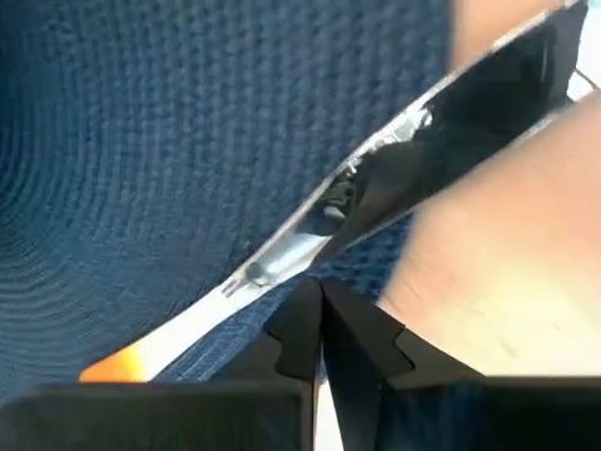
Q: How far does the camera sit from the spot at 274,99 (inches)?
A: That's 4.2 in.
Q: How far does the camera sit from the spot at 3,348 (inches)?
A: That's 8.0 in.
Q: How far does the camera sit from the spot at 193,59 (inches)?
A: That's 4.4 in.
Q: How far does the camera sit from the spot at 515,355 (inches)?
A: That's 4.2 in.
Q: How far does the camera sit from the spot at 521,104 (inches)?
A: That's 3.5 in.
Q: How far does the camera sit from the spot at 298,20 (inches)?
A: That's 3.9 in.
